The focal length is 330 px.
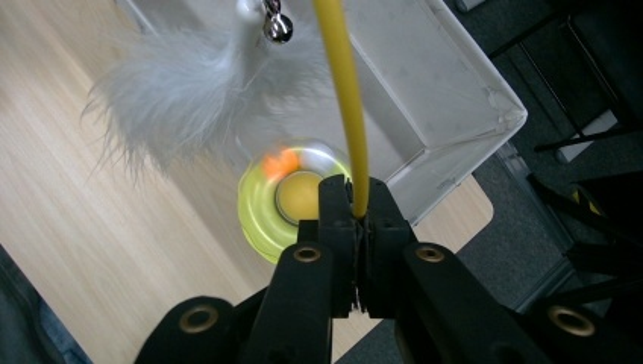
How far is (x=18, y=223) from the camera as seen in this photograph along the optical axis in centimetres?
41.2

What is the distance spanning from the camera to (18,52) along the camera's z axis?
17.11 inches

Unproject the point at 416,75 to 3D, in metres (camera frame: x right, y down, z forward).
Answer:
(0.137, -0.153, 0.474)

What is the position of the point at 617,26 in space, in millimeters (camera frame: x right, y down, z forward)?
(925, -484, 1024)

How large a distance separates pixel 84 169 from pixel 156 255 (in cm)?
14.9

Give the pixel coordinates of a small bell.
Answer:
(278, 28)

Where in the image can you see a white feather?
[188, 97]

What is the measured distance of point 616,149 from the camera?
4.676ft

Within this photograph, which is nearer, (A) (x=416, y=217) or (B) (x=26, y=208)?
(A) (x=416, y=217)

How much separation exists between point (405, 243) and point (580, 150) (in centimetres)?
164.5

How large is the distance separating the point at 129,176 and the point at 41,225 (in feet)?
0.39

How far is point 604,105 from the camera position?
56.03 inches

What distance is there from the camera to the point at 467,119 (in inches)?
17.05

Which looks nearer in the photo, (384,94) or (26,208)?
(26,208)

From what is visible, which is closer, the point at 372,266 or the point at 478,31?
the point at 372,266

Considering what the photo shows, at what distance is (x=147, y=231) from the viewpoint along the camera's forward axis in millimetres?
442

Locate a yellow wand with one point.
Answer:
[343, 91]

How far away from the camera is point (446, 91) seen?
1.444ft

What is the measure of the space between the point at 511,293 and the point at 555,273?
0.22 meters

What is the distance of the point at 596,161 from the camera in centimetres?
139.7
